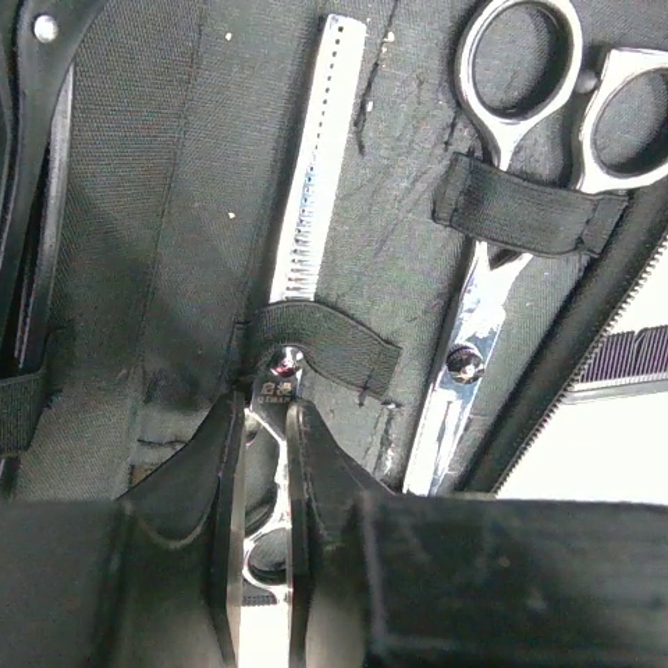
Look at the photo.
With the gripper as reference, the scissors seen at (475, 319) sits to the right.
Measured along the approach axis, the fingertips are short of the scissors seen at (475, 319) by 17 mm.
